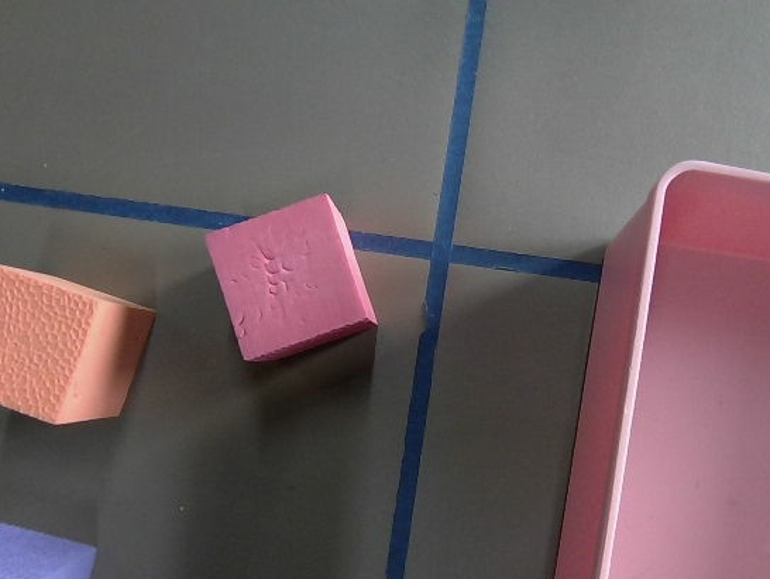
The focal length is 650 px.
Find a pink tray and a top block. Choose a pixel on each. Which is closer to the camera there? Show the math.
Pink tray: at (715, 561), depth: about 34.6 cm
Top block: at (292, 283), depth: about 29.8 cm
Compare the depths: 29.8 < 34.6
Closer to the camera: top block
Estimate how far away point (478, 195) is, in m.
0.36
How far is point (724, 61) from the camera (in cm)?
35.7
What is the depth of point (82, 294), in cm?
30.2
